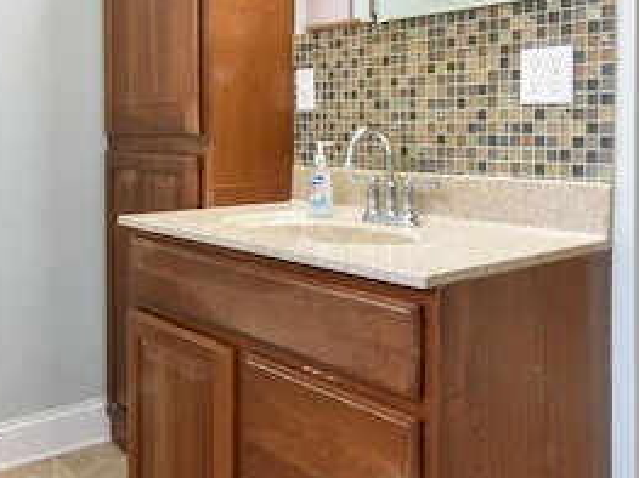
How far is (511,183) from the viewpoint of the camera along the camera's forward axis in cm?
157

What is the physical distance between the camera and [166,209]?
2.13 m

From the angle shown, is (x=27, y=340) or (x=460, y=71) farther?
(x=27, y=340)

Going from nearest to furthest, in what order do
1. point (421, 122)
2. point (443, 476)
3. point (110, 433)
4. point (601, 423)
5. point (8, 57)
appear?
1. point (443, 476)
2. point (601, 423)
3. point (421, 122)
4. point (8, 57)
5. point (110, 433)

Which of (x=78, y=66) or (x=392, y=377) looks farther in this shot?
(x=78, y=66)

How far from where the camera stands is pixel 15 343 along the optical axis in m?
2.33

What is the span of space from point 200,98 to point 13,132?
0.71 metres

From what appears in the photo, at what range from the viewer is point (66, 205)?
238 centimetres

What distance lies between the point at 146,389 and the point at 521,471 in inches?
35.2

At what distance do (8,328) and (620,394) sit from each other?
1804 mm

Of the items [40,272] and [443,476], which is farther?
[40,272]

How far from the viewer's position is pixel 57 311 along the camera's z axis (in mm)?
2415

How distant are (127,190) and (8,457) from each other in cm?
94

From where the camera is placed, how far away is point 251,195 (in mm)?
2094

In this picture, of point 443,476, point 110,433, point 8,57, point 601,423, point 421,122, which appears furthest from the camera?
point 110,433

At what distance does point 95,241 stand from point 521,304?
1.66 meters

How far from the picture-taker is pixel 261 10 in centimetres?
201

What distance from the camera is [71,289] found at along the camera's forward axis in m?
2.44

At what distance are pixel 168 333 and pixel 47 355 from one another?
963mm

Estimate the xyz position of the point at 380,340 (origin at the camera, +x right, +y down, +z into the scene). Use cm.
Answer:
(9, 15, 116)

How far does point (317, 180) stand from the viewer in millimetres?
1839

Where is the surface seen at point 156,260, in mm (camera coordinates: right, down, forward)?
(-392, 46, 1695)

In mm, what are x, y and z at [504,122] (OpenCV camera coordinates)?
(403, -262, 1569)
